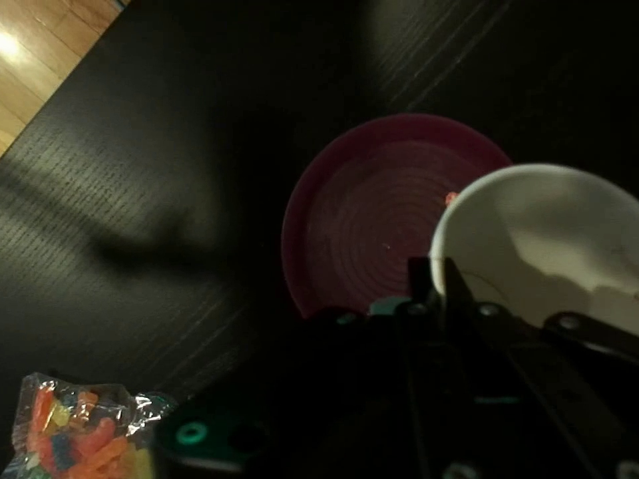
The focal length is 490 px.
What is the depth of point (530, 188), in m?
0.168
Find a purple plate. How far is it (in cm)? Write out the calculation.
Pixel: (376, 183)
Endpoints: (297, 305), (447, 118)
Apparent size = sqrt((447 - 297)**2 + (305 - 118)**2) = 240 px
Real size ~ 17.3 cm
Distance = focal length * real size / apparent size = 490 * 17.3 / 240 = 35.3 cm
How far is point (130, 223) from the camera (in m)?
0.362
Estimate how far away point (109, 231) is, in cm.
36.2
